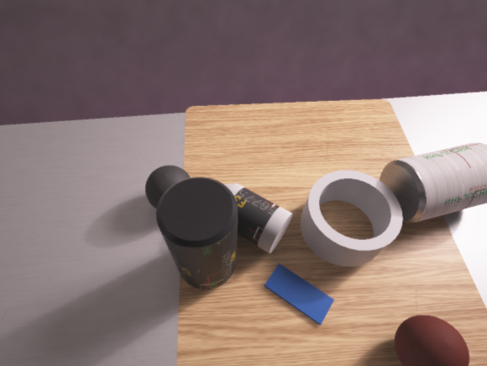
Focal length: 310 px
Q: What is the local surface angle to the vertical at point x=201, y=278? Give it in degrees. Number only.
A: 0
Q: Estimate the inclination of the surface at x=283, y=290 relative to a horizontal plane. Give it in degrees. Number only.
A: 1
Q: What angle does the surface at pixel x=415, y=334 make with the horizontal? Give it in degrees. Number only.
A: 50
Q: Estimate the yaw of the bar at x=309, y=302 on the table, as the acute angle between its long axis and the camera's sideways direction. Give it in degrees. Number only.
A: 35
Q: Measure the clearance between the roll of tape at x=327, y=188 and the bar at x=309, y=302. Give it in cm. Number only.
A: 3.5
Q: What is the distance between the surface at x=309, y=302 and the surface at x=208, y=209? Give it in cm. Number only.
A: 16.1
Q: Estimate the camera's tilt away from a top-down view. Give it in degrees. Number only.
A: 35
